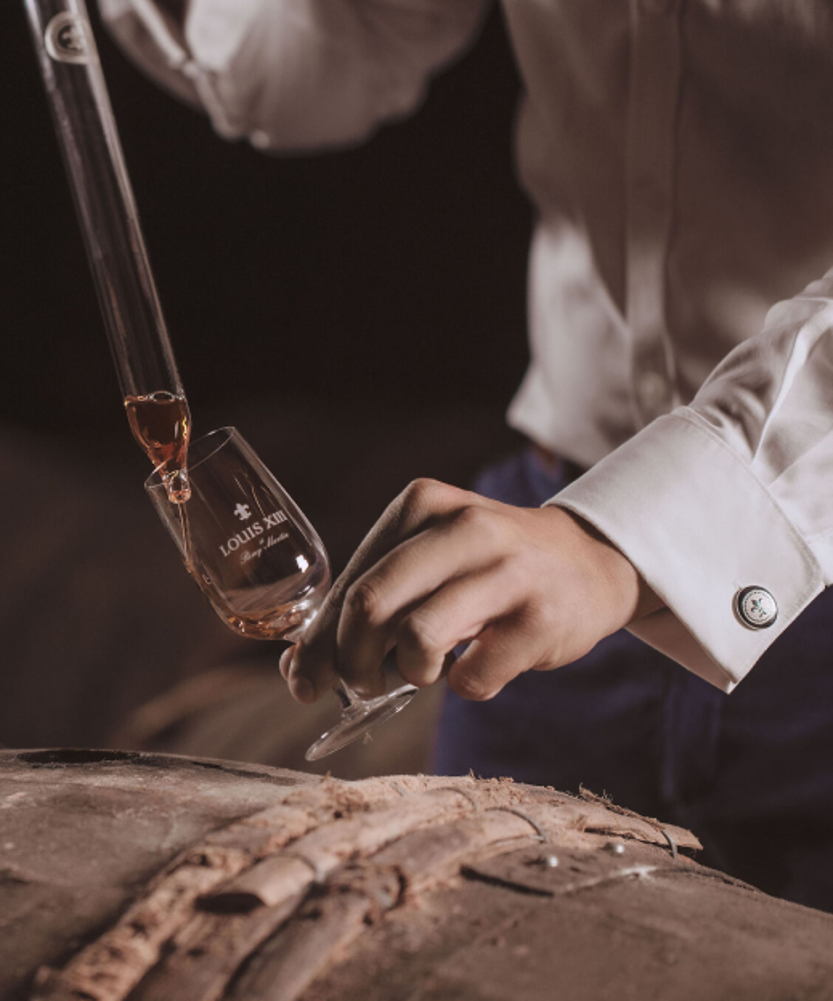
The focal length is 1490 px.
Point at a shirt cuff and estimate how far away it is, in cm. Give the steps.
Pixel: (698, 543)
Endpoints: (634, 437), (763, 652)
Span in the image = sqrt((763 - 634)^2 + (652 - 437)^2) = 251 px
True span: about 10.9 cm
Distance = focal length * true span / span in the image = 1490 * 10.9 / 251 = 64.7 cm
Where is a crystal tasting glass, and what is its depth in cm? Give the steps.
Pixel: (260, 560)
Endpoints: (190, 448), (363, 733)
Span in the image = sqrt((363 - 190)^2 + (733 - 448)^2) = 333 px
True span: about 15.2 cm
Distance = focal length * true span / span in the image = 1490 * 15.2 / 333 = 68.0 cm
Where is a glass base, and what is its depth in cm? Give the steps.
Pixel: (361, 721)
Endpoints: (307, 756), (413, 687)
Span in the image = sqrt((413 - 307)^2 + (756 - 687)^2) = 126 px
True span: about 5.8 cm
Distance = focal length * true span / span in the image = 1490 * 5.8 / 126 = 68.6 cm
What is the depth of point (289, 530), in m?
0.690
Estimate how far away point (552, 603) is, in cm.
59.5
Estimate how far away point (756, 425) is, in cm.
65.0
